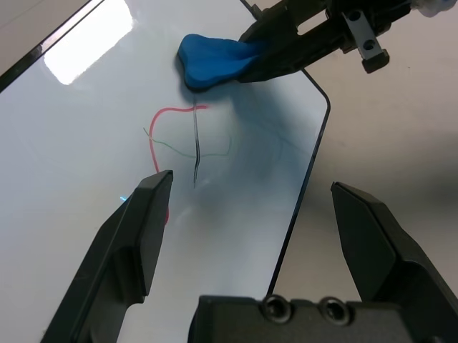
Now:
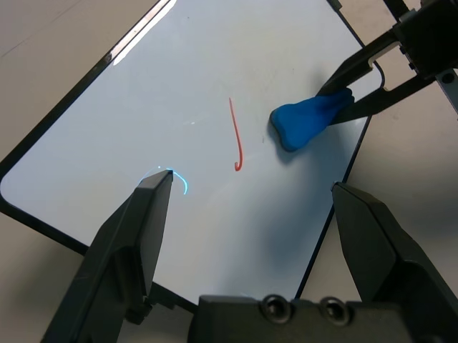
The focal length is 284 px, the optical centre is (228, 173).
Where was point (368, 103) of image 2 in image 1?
moved
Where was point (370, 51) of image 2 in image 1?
moved
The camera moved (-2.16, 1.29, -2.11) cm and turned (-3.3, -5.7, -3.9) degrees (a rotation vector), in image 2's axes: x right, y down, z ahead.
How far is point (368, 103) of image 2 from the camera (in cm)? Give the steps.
Same point in image 1: it moved, so can't triangulate
Depth ≈ 21.9 cm
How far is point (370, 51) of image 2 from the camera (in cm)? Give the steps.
Same point in image 1: it moved, so can't triangulate
Depth ≈ 20.9 cm
